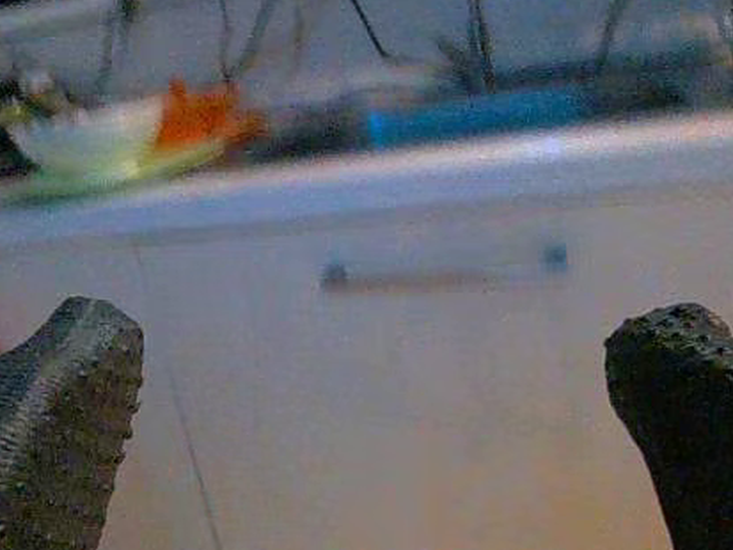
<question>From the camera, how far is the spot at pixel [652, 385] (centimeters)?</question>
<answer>9.3</answer>
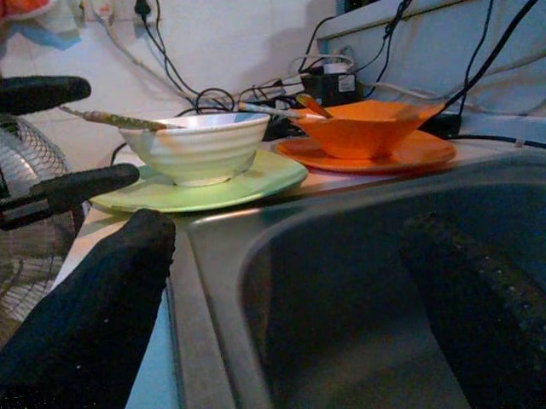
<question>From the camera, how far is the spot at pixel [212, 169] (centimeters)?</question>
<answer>33.0</answer>
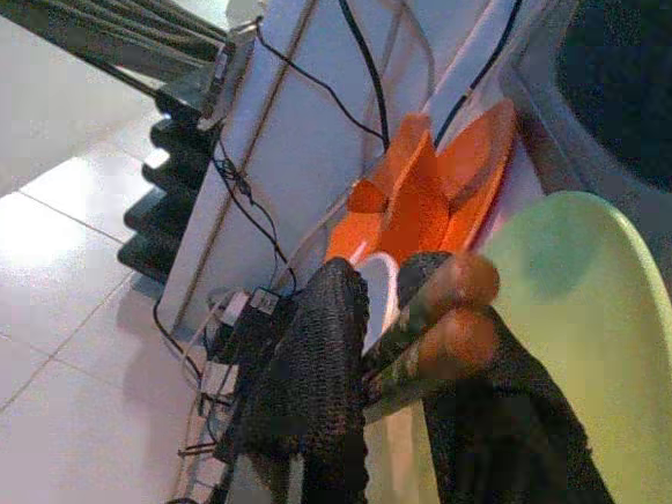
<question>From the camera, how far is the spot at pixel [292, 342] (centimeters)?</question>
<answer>7.4</answer>
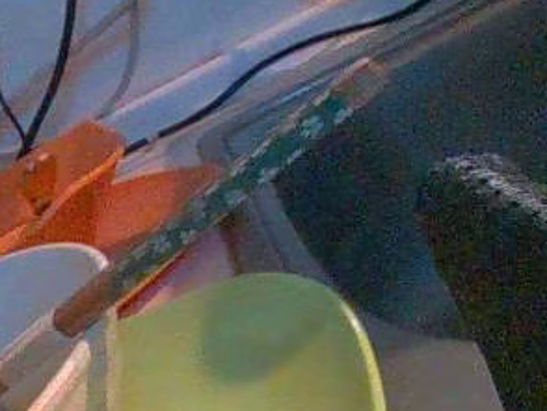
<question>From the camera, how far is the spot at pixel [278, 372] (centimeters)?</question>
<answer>23.2</answer>
